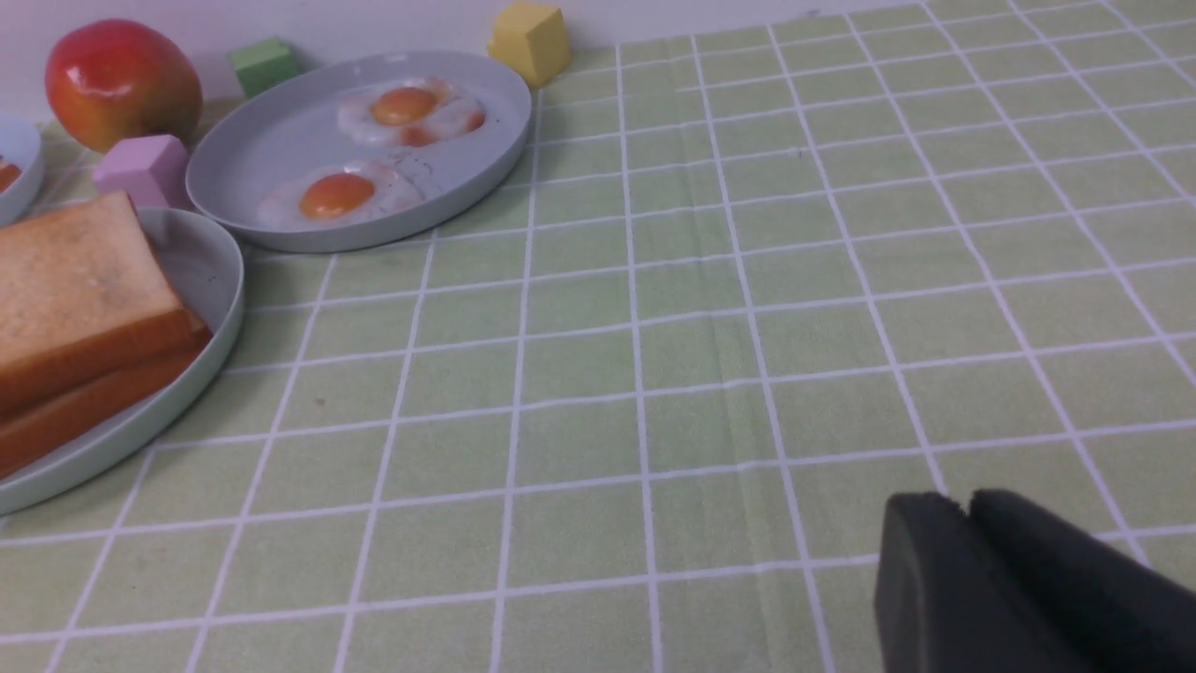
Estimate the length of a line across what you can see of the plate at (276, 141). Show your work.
Actual span ~ 18.1 cm
Edge pixels: (188, 194), (530, 113)
Span in the image = sqrt((530 - 188)**2 + (194 - 113)**2) = 351 px
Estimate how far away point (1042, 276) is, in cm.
33.3
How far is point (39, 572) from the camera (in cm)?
29.9
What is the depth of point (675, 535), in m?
0.273
